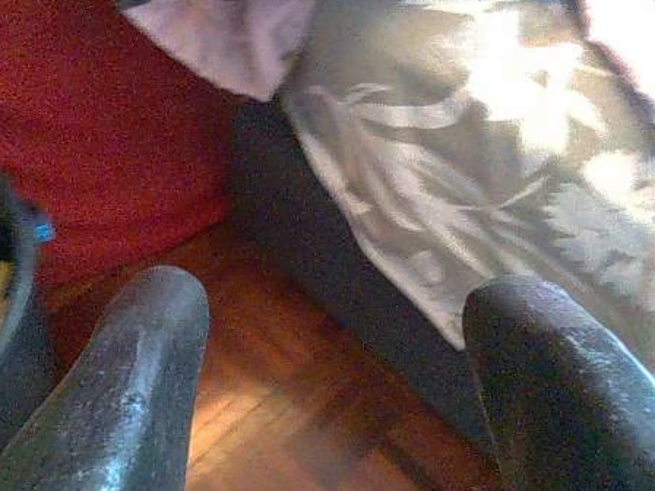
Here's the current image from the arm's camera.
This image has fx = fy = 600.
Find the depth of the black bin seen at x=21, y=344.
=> Close to 38.4 centimetres.
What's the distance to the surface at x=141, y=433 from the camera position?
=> Roughly 6.0 centimetres from the viewpoint.
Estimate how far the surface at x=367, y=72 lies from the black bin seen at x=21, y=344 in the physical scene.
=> roughly 31.1 centimetres
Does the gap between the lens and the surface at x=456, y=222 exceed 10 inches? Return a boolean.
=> true
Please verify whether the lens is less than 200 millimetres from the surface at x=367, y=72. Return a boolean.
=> false
